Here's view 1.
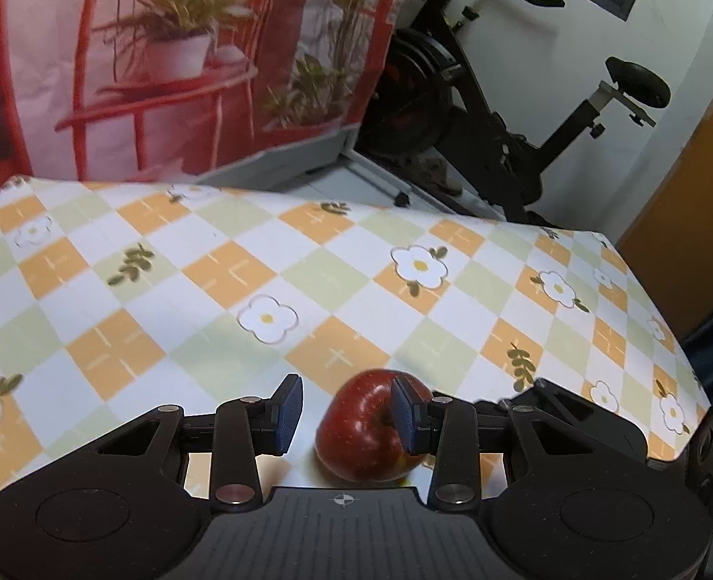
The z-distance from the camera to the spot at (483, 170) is 45.1 inches.
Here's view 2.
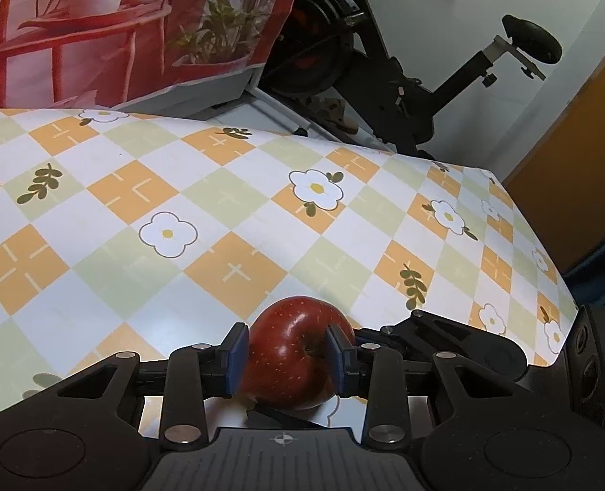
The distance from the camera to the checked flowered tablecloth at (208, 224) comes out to 10.2 inches.
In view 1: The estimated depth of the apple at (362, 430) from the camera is 6.6 inches.
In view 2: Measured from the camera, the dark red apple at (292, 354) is 6.0 inches away.
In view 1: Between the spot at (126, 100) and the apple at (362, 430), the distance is 26.4 inches.
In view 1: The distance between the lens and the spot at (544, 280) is 15.4 inches.
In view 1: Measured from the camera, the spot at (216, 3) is 19.9 inches away.
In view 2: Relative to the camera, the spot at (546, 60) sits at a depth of 29.1 inches.
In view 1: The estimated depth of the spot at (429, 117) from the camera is 45.2 inches.
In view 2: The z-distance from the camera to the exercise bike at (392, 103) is 42.2 inches.
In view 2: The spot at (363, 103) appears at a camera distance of 46.1 inches.
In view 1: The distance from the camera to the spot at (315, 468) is 8.0 inches.
